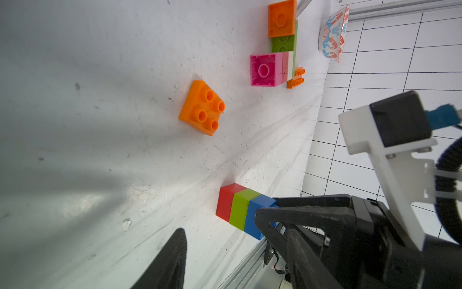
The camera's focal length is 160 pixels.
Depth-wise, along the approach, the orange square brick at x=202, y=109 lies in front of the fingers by 5.4 cm.
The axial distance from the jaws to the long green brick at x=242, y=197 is 6.6 cm.
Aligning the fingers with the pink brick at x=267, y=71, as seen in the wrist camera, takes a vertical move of 7.5 cm up.
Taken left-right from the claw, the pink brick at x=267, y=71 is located 3.1 cm right.
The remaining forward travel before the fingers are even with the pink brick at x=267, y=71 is 13.4 cm.
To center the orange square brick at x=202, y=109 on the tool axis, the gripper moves 2.6 cm left and 5.6 cm up.
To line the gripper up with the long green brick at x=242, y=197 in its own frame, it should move 0.4 cm right and 3.3 cm down.
